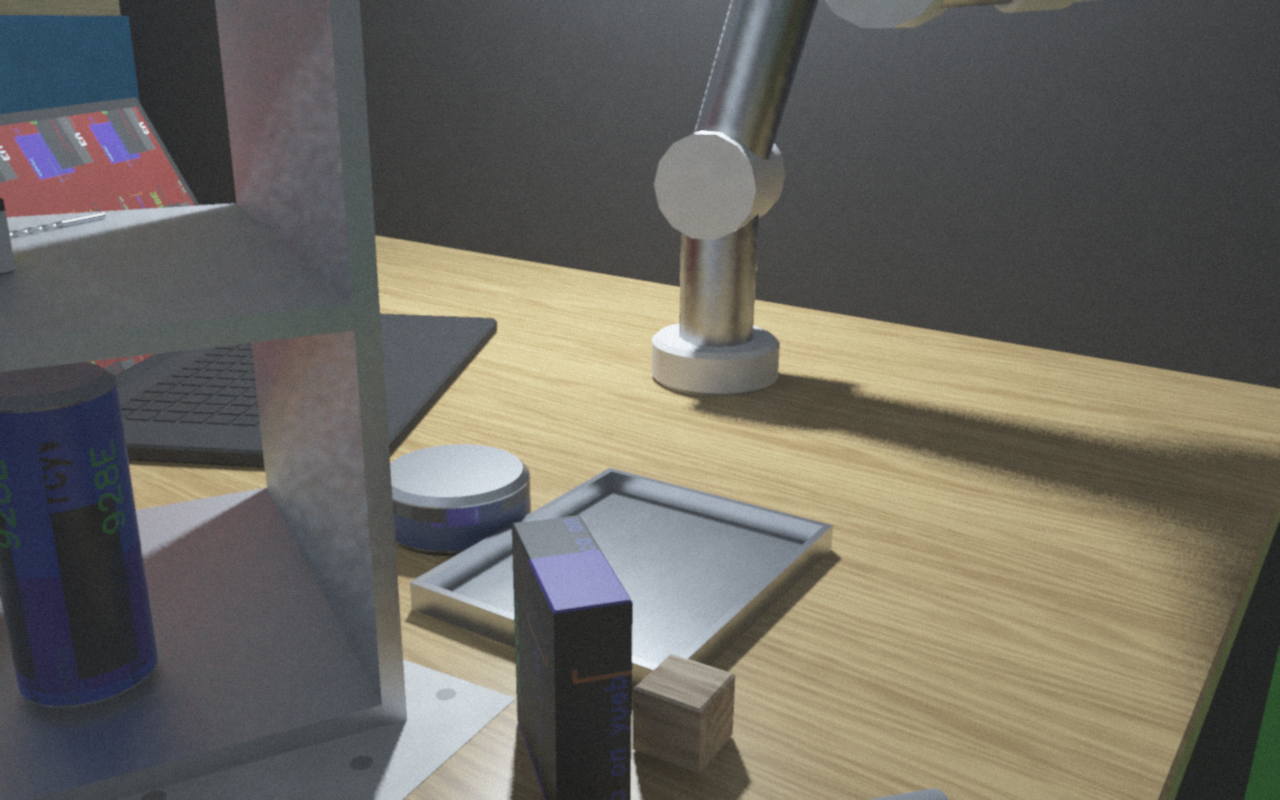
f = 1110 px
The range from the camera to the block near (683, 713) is 42.6 cm.
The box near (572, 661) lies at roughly 37.7 cm from the camera.
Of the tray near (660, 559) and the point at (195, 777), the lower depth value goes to the point at (195, 777).
